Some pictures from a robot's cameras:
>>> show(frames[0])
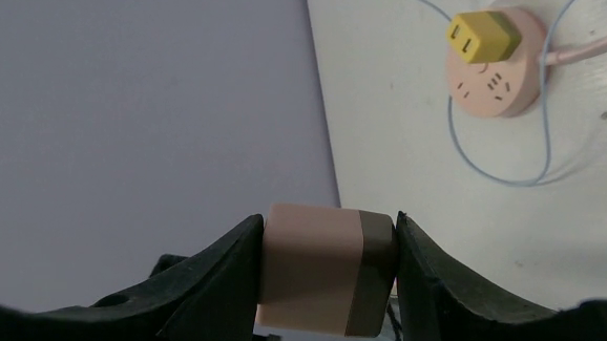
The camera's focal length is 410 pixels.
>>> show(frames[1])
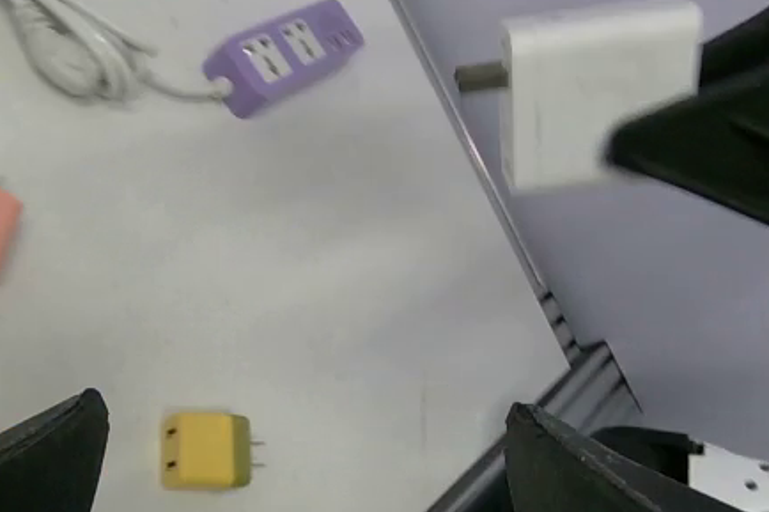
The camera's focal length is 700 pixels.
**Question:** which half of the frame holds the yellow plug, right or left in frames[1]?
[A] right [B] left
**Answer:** B

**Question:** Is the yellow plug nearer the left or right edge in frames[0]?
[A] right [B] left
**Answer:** A

